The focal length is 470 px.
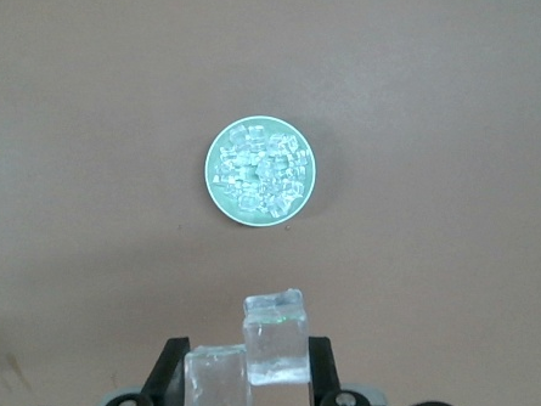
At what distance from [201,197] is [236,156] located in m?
0.080

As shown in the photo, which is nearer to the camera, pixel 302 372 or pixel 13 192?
pixel 302 372

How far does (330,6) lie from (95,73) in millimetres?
319

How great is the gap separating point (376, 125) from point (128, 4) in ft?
1.184

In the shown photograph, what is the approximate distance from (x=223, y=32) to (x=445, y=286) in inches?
17.80

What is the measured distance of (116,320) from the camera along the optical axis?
650mm

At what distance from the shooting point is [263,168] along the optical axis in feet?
1.961

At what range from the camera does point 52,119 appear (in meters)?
0.623

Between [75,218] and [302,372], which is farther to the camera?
[75,218]

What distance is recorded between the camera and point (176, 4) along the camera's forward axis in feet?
1.984

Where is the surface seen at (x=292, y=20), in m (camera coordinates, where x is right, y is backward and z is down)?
(0.029, -0.605, -0.239)

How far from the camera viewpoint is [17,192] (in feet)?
2.078

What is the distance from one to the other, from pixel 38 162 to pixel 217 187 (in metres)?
0.248

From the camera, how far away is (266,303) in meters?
0.172

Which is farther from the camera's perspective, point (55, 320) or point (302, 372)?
point (55, 320)

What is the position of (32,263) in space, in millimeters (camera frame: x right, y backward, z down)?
(-323, -643, 81)

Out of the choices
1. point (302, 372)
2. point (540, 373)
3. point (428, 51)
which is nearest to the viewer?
point (302, 372)

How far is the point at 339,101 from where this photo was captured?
0.615 metres

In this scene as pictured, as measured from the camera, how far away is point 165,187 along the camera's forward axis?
63.0cm

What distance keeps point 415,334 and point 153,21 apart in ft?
1.796

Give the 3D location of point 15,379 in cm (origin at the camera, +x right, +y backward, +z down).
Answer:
(-35.4, -66.1, 24.5)

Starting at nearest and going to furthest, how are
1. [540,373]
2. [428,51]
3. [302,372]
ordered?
[302,372], [428,51], [540,373]

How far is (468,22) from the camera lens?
602 mm
